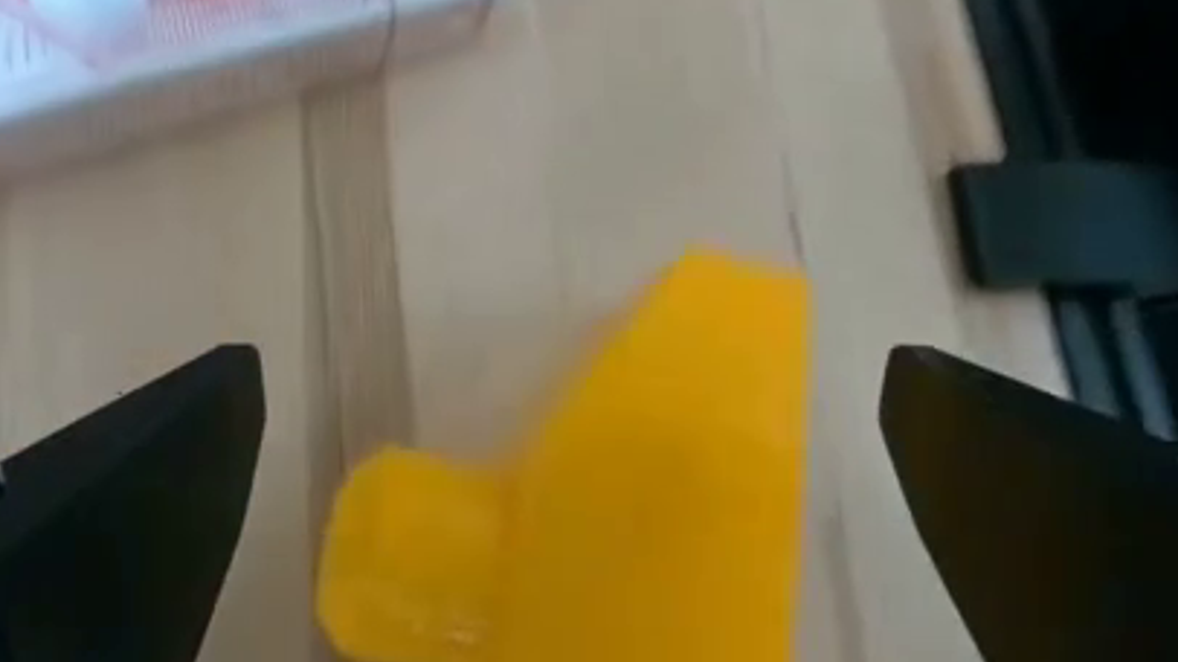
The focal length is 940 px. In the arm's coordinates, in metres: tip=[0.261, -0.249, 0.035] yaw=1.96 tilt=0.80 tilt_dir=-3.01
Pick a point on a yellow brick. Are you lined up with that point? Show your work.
Yellow brick: pixel (607, 512)
Where the gripper would land if lowered straight down: (555, 415)
Offset right in the image ≈ 0.006 m
Offset up in the image ≈ -0.012 m
Image right, in the arm's axes = (cos(yaw), sin(yaw)) = (cos(1.96), sin(1.96)) = (-0.379, 0.925)
Image up, in the arm's axes = (-sin(yaw), cos(yaw)) = (-0.925, -0.379)
Move = offset right × image right + offset up × image up = 0.006 × (-0.379, 0.925) + (-0.012) × (-0.925, -0.379) = (0.009, 0.010) m
Target = tip + move = (0.261, -0.249) + (0.009, 0.010) = (0.270, -0.239) m
Length of the move = √(0.009² + 0.010²) = 0.013 m
Lined up (within 0.02 m)? 0.013 < 0.02, so yes
